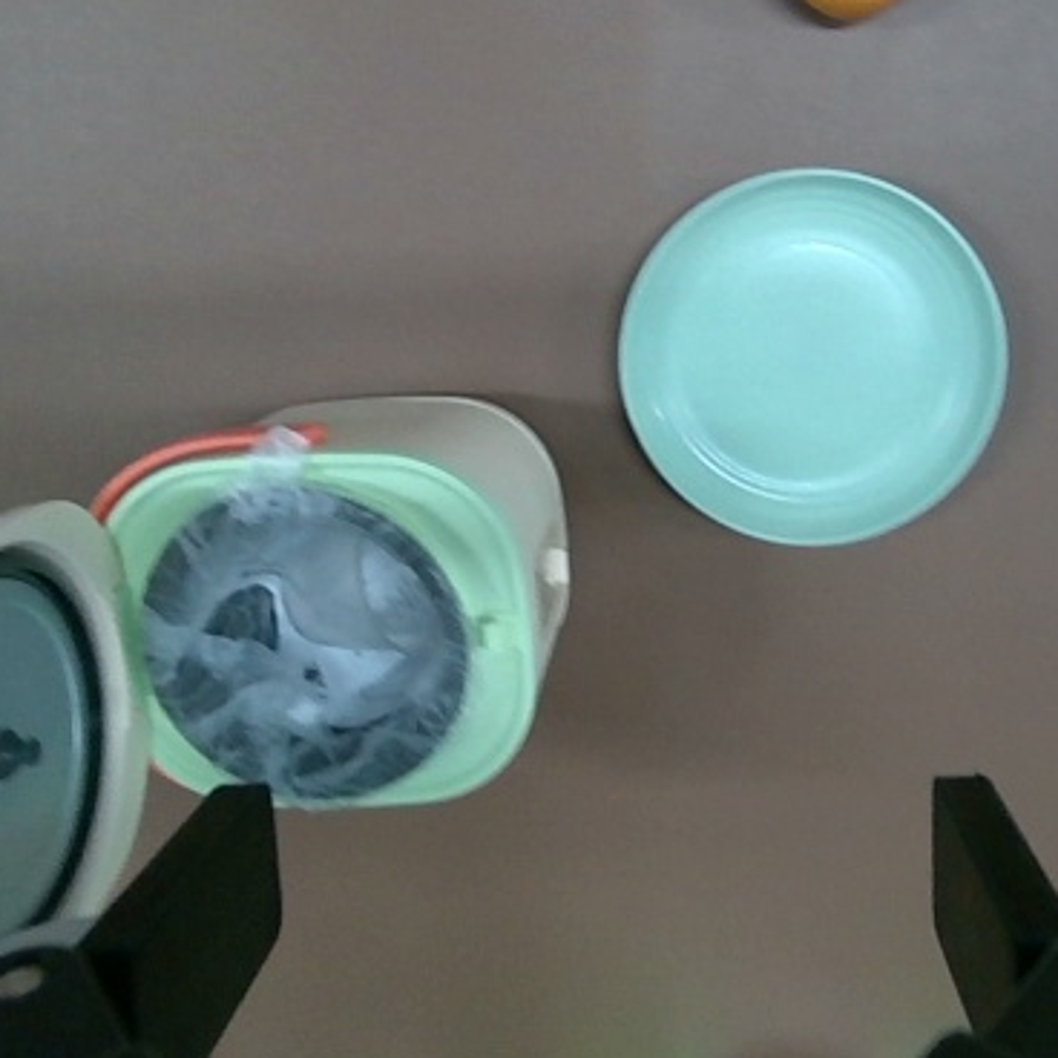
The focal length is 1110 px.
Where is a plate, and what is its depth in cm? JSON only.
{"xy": [809, 320], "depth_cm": 59.2}
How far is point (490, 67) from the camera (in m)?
0.580
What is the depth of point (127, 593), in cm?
47.1
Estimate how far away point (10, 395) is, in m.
0.634
